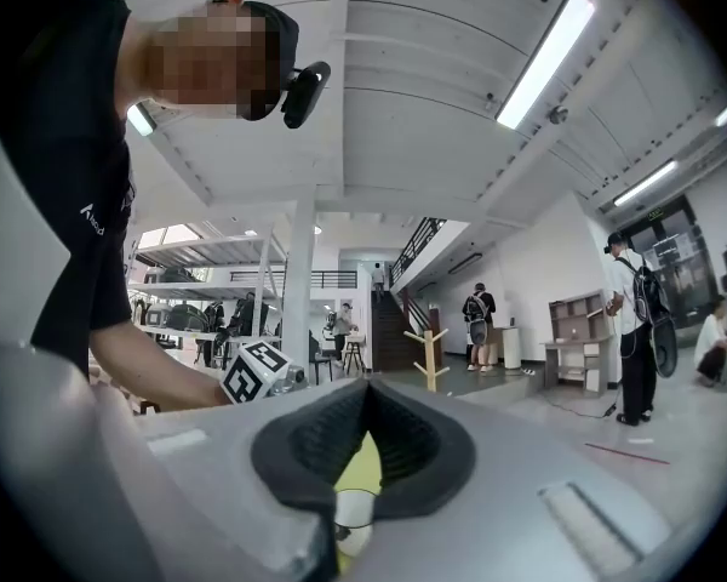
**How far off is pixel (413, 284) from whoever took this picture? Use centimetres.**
Approximately 590.7 centimetres

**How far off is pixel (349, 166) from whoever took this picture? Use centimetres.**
Approximately 202.6 centimetres

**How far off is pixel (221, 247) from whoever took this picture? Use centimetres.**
Approximately 165.3 centimetres

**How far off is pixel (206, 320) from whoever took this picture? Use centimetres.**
Approximately 171.5 centimetres

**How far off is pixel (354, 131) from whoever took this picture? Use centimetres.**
Approximately 155.1 centimetres

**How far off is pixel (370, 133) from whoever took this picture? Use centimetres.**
Approximately 157.9 centimetres

